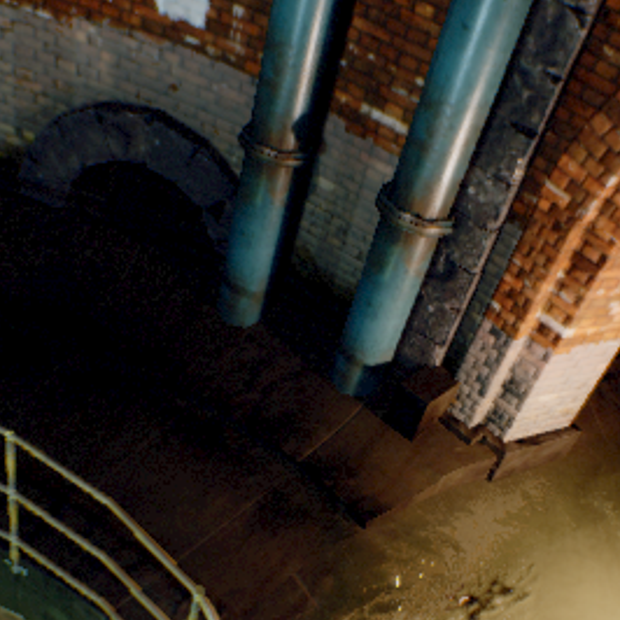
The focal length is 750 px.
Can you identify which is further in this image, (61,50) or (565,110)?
(61,50)

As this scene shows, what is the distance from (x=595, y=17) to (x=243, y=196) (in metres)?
2.96

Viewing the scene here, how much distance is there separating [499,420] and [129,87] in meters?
4.31

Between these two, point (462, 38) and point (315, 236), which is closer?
point (462, 38)

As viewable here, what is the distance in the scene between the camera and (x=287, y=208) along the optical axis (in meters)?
6.50

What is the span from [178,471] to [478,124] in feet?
11.2

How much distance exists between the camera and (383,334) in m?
6.26

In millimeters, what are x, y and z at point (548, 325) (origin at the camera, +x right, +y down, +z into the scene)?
(1932, 141, 5860)

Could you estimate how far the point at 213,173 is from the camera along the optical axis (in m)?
6.93

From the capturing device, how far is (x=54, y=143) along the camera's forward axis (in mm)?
7241

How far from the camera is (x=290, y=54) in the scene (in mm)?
5743

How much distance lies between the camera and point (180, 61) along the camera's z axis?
675 centimetres

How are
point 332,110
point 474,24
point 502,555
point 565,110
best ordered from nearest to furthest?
point 474,24 < point 565,110 < point 502,555 < point 332,110

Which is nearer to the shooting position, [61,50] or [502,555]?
[502,555]

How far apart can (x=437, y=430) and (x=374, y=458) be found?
2.20 ft

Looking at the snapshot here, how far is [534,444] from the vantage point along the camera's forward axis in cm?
652

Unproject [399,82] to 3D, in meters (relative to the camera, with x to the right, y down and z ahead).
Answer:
(0.73, -1.69, 6.03)

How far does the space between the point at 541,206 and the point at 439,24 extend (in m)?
1.49

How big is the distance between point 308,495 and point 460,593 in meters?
1.47

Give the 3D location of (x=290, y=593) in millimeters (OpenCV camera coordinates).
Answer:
(-134, 2052, 5161)

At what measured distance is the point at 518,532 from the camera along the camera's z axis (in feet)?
20.3

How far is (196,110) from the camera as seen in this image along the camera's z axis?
22.7ft

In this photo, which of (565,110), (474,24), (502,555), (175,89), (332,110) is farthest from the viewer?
(175,89)
